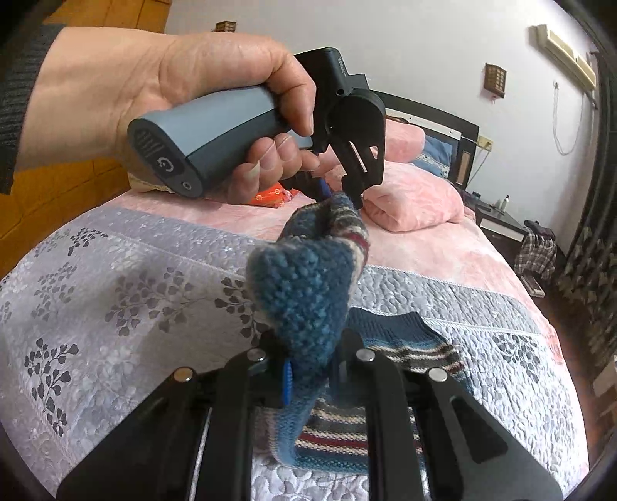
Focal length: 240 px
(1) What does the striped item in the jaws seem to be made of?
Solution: It seems to be made of knitted yarn, such as wool.
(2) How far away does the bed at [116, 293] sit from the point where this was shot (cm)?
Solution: ~33.5 centimetres.
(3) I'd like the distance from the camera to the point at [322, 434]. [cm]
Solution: ~21.2 centimetres.
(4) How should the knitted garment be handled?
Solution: Grip gently and avoid snagging the knit.
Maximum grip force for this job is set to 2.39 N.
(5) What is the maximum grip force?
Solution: 2.39 N
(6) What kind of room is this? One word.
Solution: Bedroom
